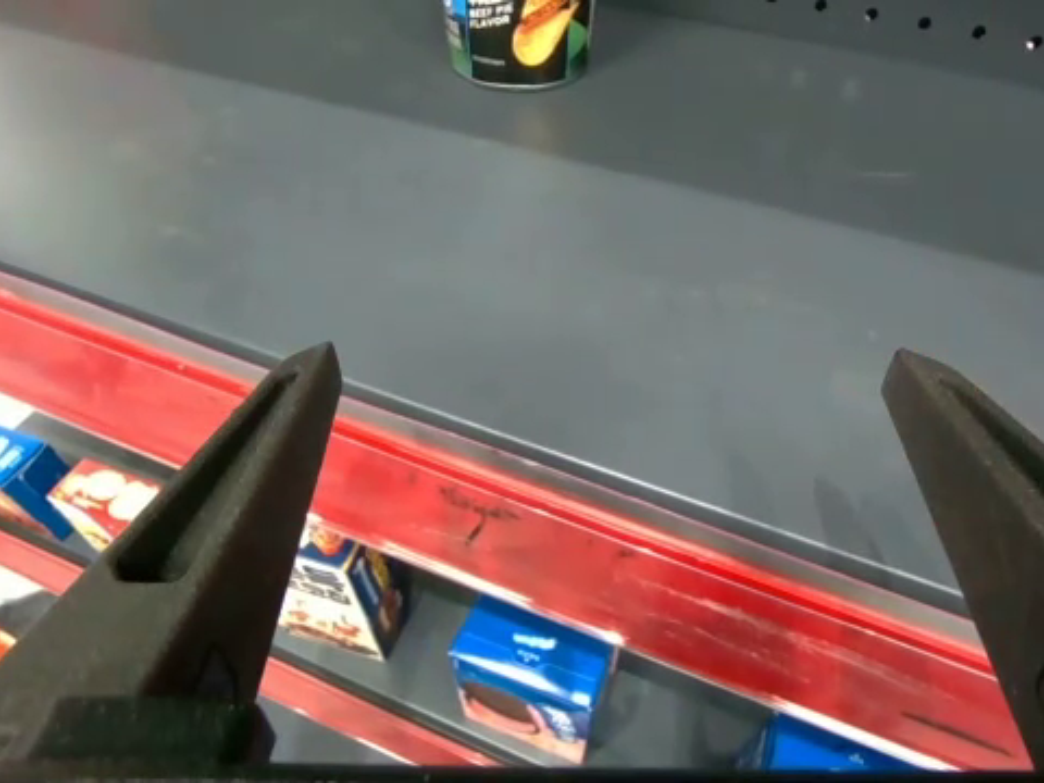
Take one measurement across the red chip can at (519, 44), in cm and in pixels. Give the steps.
True size: about 5.9 cm
Edges: (451, 44), (588, 44)
Size in pixels = 588 - 451 = 137 px
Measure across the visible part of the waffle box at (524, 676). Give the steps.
True size: about 9.0 cm
Edges: (453, 648), (597, 705)
Size in pixels = sqrt((597 - 453)^2 + (705 - 648)^2) = 155 px
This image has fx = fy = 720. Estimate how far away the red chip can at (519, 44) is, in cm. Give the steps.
Distance = focal length * true size / size in pixels = 720 * 5.9 / 137 = 31.0 cm
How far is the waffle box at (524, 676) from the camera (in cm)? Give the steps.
Distance = focal length * true size / size in pixels = 720 * 9.0 / 155 = 41.8 cm
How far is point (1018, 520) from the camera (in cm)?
8.7
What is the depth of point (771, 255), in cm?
24.2
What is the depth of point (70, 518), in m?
0.532
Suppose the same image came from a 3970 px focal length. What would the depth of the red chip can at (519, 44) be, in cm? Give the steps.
Distance = focal length * true size / size in pixels = 3970 * 5.9 / 137 = 171.0 cm
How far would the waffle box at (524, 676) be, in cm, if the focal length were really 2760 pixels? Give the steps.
Distance = focal length * true size / size in pixels = 2760 * 9.0 / 155 = 160.3 cm
